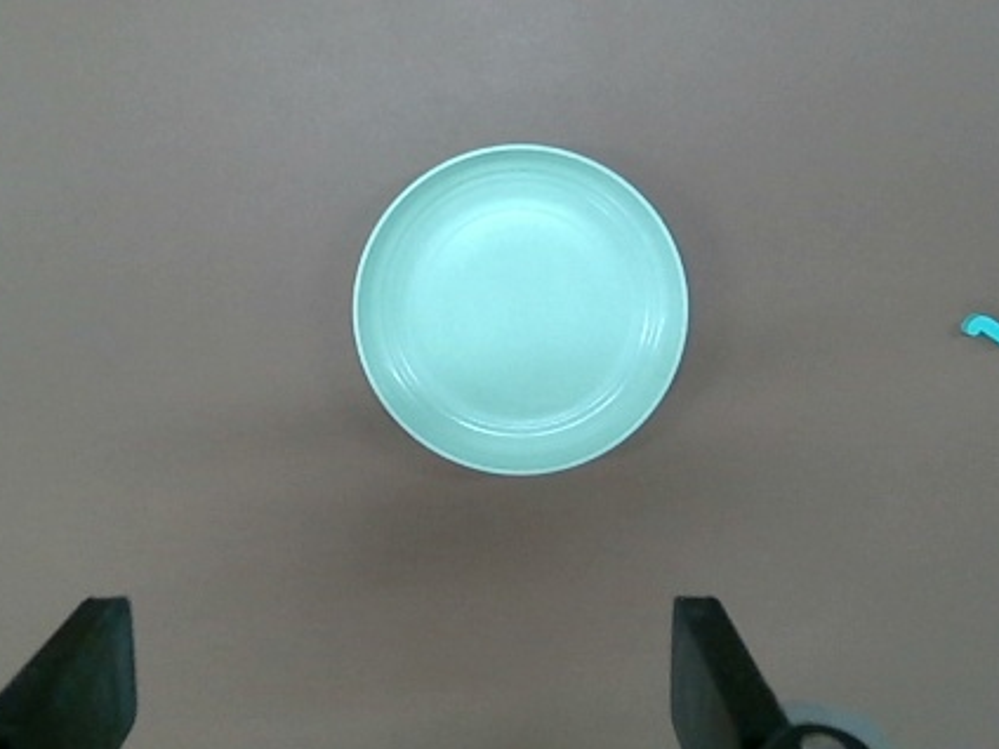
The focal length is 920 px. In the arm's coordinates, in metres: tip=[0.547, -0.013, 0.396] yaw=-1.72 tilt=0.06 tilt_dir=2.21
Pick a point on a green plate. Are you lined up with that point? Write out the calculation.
Green plate: pixel (519, 283)
Where the gripper would land: (472, 289)
Gap right in the picture ≈ 0.028 m
Gap up in the picture ≈ 0.002 m
Picture right, in the arm's axes = (cos(yaw), sin(yaw)) = (cos(-1.72), sin(-1.72)) = (-0.149, -0.989)
Picture up, in the arm's axes = (-sin(yaw), cos(yaw)) = (0.989, -0.149)
Move = gap right · picture right + gap up · picture up = 0.028 · (-0.149, -0.989) + 0.002 · (0.989, -0.149) = (-0.002, -0.028) m
Goal = tip + move = (0.547, -0.013) + (-0.002, -0.028) = (0.545, -0.041) m
Length of the move = √((-0.002)² + (-0.028)²) = 0.028 m
Lined up (within 0.02 m)? 0.028 ≥ 0.02, so no
